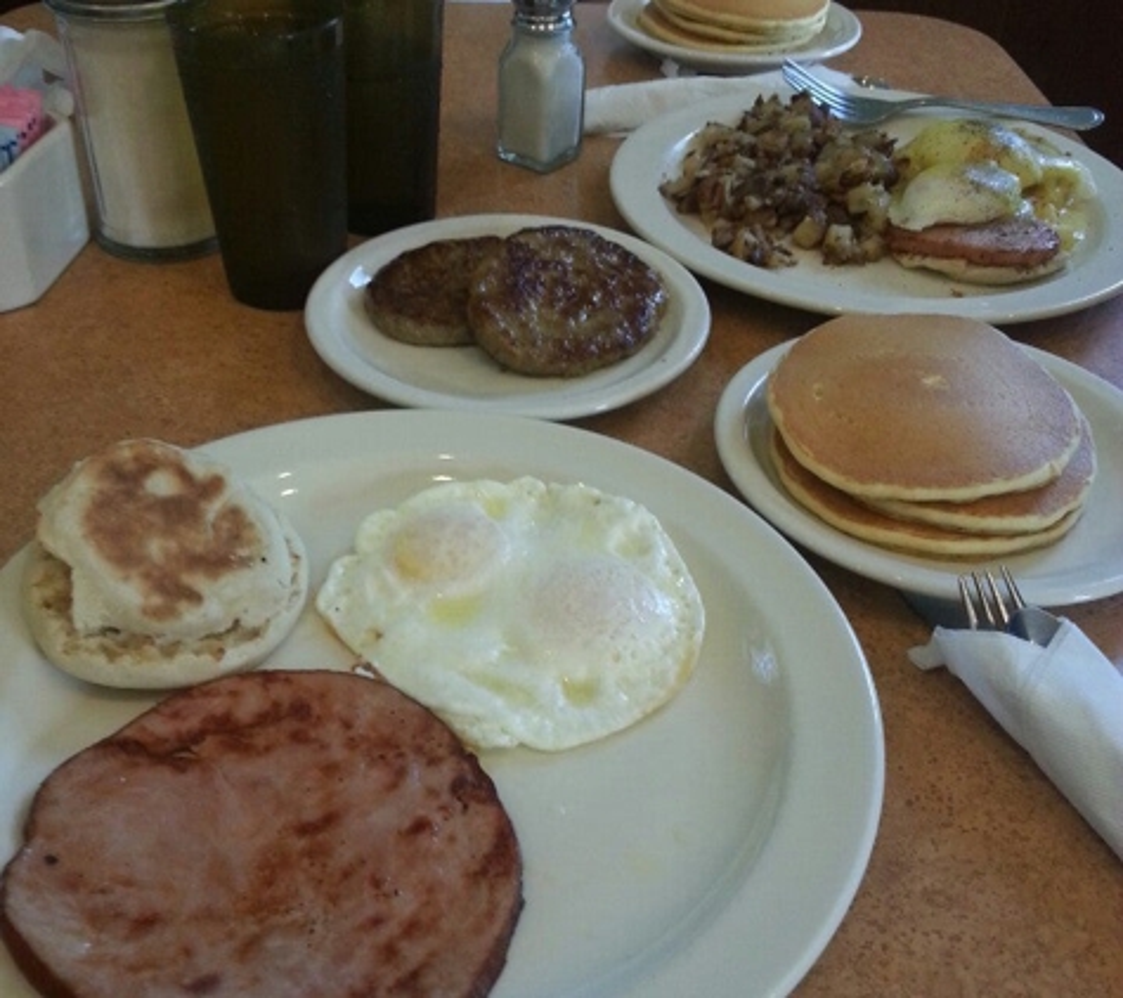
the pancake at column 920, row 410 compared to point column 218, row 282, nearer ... the pancake at column 920, row 410
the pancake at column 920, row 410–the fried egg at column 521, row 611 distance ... 0.172 m
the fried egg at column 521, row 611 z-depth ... 0.596 m
